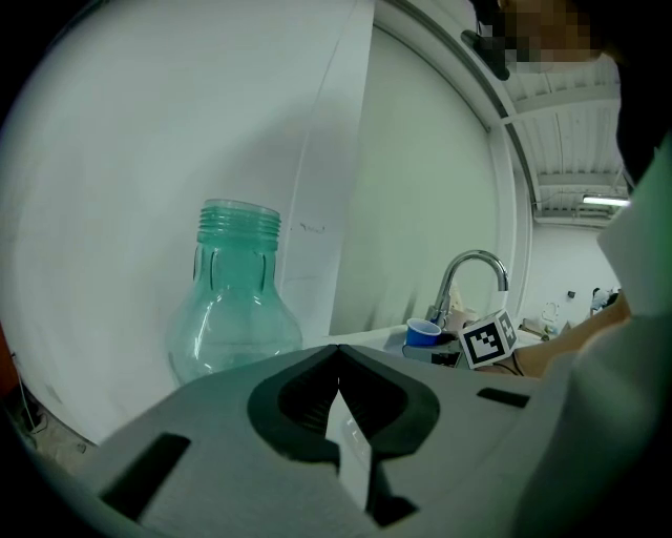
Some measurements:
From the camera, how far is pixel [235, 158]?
18.7 centimetres
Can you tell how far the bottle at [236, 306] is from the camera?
10.0 centimetres
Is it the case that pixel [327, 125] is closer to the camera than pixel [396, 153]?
yes
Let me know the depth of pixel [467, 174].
72.3 centimetres
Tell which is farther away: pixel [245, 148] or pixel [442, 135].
pixel [442, 135]
